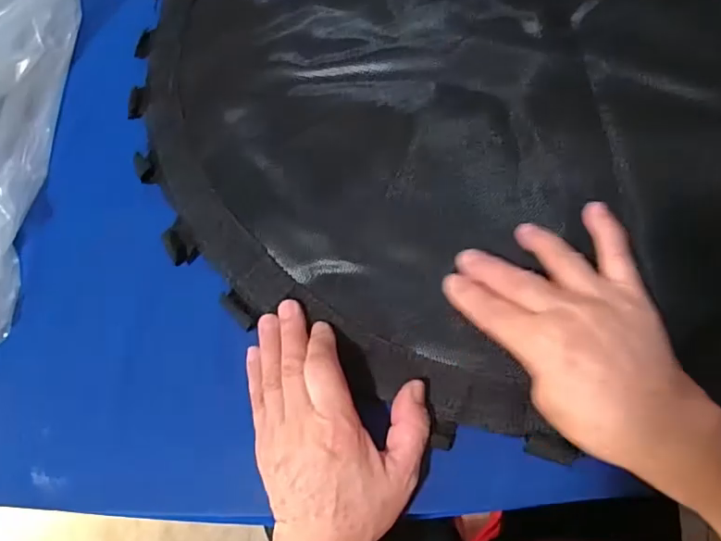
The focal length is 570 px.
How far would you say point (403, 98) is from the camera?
42.8 cm

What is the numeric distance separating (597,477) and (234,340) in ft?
0.881

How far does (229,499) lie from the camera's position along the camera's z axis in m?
0.389

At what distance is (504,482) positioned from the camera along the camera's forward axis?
345mm

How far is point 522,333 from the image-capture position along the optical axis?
31.9 centimetres

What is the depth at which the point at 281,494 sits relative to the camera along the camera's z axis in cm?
33.9

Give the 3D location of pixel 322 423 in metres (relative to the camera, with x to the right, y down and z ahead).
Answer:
(-0.024, 0.091, 0.336)

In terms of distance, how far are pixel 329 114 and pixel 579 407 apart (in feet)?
0.931

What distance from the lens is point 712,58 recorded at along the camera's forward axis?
1.302 feet

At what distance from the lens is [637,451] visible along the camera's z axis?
0.887 feet

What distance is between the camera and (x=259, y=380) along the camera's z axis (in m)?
0.380

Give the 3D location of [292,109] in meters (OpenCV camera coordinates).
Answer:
(-0.057, -0.128, 0.442)

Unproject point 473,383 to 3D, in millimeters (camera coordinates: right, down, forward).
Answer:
(73, 73, 358)

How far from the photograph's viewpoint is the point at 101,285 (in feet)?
1.433

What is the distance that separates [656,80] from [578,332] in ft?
0.807
